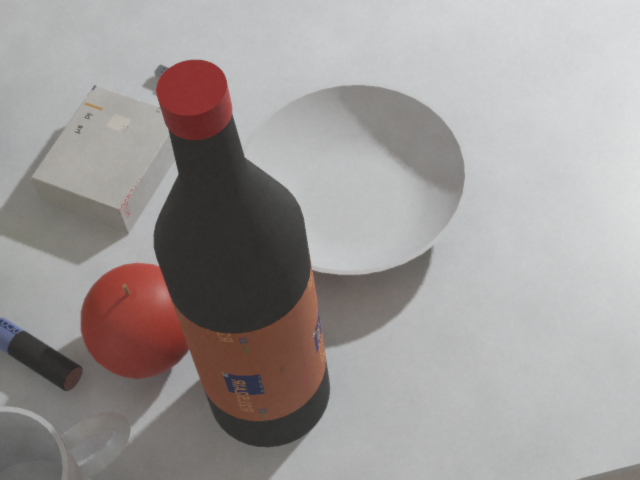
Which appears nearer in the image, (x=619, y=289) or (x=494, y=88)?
(x=619, y=289)

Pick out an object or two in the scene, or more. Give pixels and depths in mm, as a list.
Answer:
- box [107, 160]: 845 mm

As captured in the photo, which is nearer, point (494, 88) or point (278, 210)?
point (278, 210)

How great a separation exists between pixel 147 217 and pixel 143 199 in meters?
0.013

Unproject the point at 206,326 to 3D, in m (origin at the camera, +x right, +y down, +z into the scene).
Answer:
(-0.057, 0.044, 0.632)

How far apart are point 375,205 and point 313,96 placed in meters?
0.087

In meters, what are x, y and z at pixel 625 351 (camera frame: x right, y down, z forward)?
(0.189, 0.069, 0.776)

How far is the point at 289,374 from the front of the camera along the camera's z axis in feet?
2.257

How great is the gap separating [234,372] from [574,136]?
32.6cm

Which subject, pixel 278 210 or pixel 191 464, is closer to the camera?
pixel 278 210

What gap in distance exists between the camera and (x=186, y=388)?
785mm

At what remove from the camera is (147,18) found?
0.950 meters

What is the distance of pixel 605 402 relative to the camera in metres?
0.759

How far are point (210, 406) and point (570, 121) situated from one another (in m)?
0.322

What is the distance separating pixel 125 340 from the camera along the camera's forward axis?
741 millimetres

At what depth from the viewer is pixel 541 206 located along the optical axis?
0.836m

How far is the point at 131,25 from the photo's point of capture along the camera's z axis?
94.7cm

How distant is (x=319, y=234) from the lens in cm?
83.2
